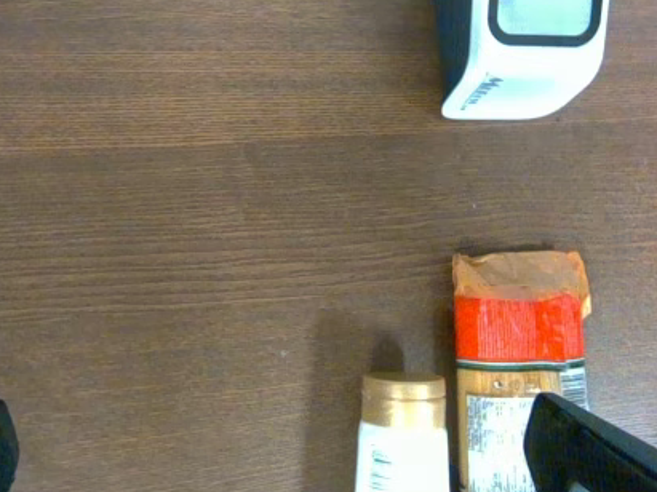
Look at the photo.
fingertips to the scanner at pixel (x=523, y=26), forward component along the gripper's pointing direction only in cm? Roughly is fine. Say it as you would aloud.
twenty-six centimetres
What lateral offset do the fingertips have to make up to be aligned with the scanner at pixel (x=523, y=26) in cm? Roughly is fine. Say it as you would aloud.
right: fifteen centimetres
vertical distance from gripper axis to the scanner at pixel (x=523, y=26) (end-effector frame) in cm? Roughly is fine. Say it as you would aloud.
up: five centimetres
